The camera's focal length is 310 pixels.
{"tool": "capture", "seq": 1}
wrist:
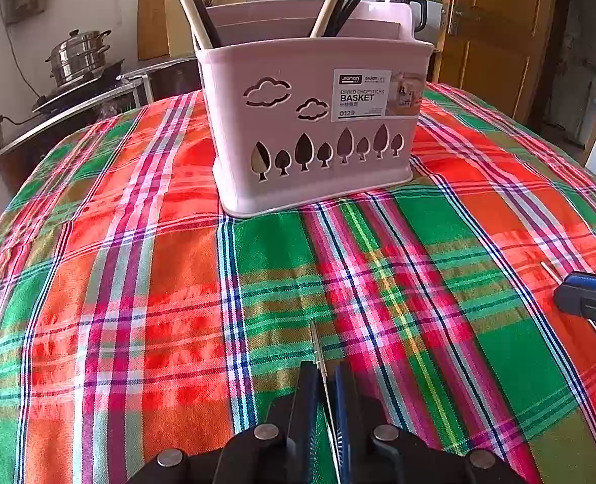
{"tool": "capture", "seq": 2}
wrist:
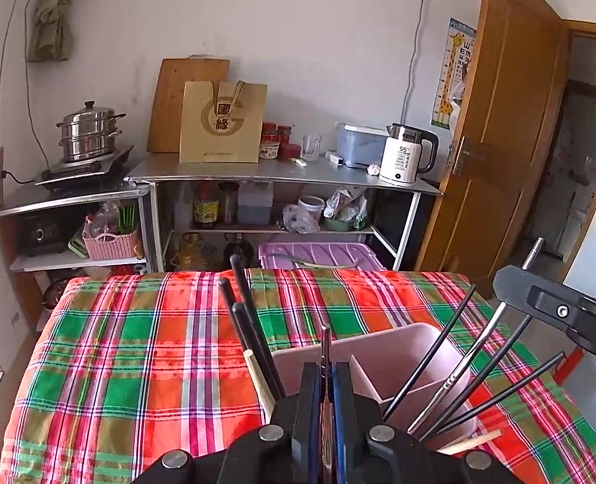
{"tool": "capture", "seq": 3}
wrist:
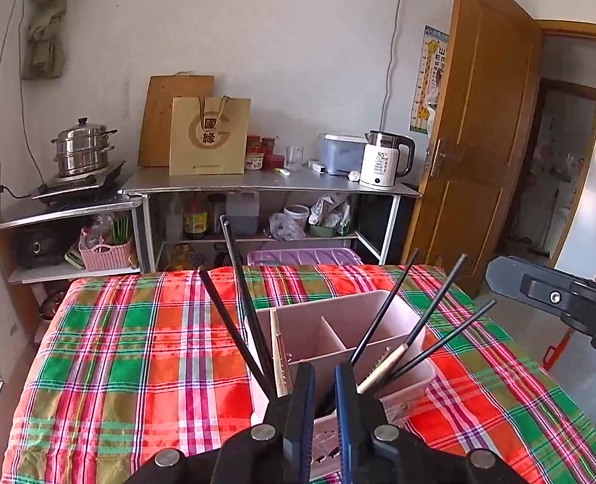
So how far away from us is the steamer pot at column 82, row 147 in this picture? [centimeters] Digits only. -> 96.4
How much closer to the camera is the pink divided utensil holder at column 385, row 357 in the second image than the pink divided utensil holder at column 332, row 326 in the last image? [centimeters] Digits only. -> 4.8
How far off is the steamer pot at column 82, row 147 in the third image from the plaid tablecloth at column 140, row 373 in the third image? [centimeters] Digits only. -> 106.2
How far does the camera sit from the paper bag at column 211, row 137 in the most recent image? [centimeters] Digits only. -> 116.4
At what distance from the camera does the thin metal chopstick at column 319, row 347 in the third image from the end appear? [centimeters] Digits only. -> 12.7
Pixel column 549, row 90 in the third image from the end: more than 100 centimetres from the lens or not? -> Yes.
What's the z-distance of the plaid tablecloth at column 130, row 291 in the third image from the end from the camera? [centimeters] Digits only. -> 15.7
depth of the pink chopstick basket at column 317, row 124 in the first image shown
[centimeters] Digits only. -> 18.1
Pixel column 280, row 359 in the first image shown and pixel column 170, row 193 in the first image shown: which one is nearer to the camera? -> pixel column 280, row 359 in the first image shown
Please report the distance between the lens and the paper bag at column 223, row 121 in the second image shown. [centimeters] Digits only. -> 109.5
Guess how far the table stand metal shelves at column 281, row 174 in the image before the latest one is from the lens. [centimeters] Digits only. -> 108.9
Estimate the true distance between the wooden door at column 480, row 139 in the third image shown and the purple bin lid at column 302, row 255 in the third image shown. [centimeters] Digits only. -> 106.8
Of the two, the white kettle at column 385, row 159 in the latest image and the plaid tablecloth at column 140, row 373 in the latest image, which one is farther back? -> white kettle
